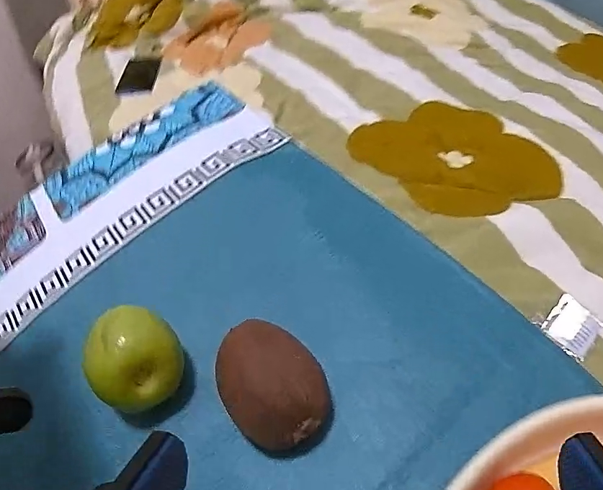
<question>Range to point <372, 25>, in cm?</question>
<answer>approx. 84.4 cm</answer>
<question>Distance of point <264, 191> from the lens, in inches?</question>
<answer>approx. 12.2 in</answer>
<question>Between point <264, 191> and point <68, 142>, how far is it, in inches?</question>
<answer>approx. 24.9 in</answer>
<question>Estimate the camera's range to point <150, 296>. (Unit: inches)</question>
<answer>approx. 10.4 in</answer>
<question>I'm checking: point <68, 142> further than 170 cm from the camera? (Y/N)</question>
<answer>N</answer>
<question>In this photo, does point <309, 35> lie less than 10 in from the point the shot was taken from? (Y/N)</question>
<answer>N</answer>
